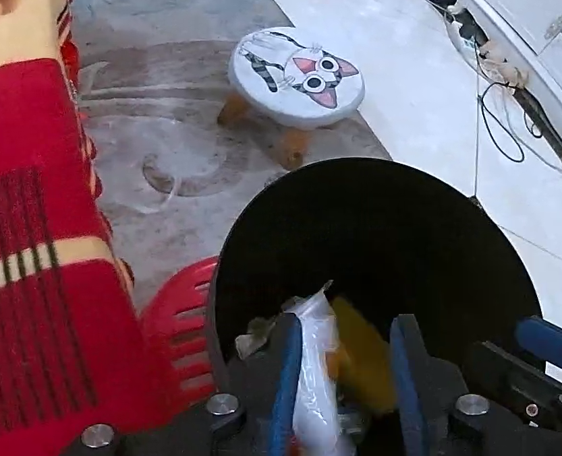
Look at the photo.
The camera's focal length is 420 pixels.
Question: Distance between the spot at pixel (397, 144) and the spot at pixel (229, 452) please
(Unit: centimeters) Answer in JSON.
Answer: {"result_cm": 97.7}

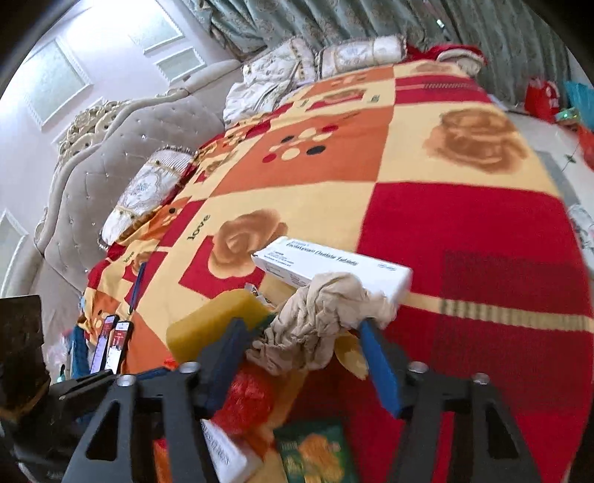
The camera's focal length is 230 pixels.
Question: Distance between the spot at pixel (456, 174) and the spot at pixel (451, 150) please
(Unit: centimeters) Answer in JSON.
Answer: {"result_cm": 5.2}

